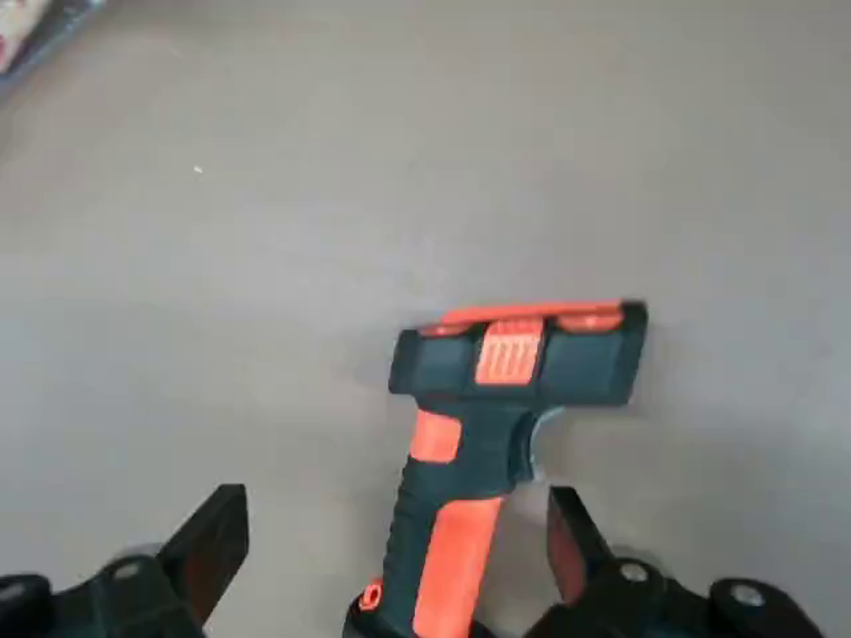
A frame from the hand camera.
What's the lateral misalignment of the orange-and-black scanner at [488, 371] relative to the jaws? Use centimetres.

Right 3.1 centimetres.

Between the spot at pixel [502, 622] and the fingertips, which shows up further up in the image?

The fingertips.

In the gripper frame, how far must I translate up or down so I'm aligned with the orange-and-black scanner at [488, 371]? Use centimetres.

Up 2.7 centimetres.

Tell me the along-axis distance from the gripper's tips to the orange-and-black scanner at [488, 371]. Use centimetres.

4.8 centimetres.

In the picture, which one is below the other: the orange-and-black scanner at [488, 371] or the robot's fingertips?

The robot's fingertips.

